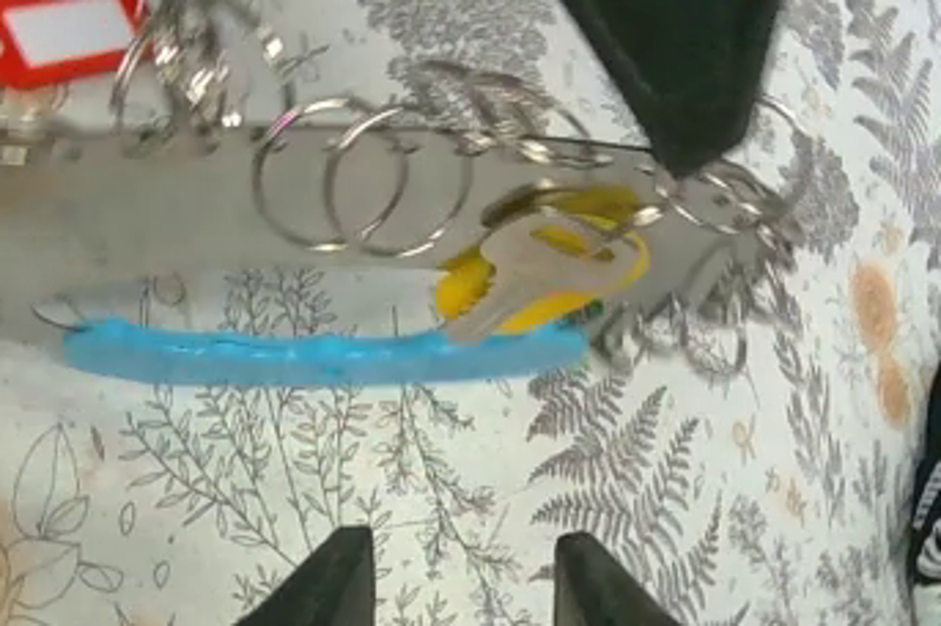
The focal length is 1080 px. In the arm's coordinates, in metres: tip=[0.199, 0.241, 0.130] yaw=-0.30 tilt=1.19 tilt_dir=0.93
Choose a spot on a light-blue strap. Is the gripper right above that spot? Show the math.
Light-blue strap: pixel (119, 350)
Spot straight below the gripper: (118, 589)
Offset right in the image ≈ -0.005 m
Offset up in the image ≈ 0.055 m
Image right, in the arm's axes = (cos(yaw), sin(yaw)) = (cos(-0.30), sin(-0.30)) = (0.955, -0.296)
Image up, in the arm's axes = (-sin(yaw), cos(yaw)) = (0.296, 0.955)
Move = offset right * image right + offset up * image up = -0.005 * (0.955, -0.296) + 0.055 * (0.296, 0.955) = (0.012, 0.054) m
New position = tip + move = (0.199, 0.241) + (0.012, 0.054) = (0.211, 0.295) m
Distance to move = sqrt(0.012^2 + 0.054^2) = 0.055 m
Lined up (within 0.02 m)? 0.055 >= 0.02, so no
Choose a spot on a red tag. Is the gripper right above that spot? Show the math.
Red tag: pixel (34, 39)
Spot straight below the gripper: (118, 589)
Offset right in the image ≈ -0.031 m
Offset up in the image ≈ 0.123 m
Image right, in the arm's axes = (cos(yaw), sin(yaw)) = (cos(-0.30), sin(-0.30)) = (0.955, -0.296)
Image up, in the arm's axes = (-sin(yaw), cos(yaw)) = (0.296, 0.955)
Move = offset right * image right + offset up * image up = -0.031 * (0.955, -0.296) + 0.123 * (0.296, 0.955) = (0.007, 0.127) m
New position = tip + move = (0.199, 0.241) + (0.007, 0.127) = (0.206, 0.368) m
Distance to move = sqrt(0.007^2 + 0.127^2) = 0.127 m
Lined up (within 0.02 m)? 0.127 >= 0.02, so no
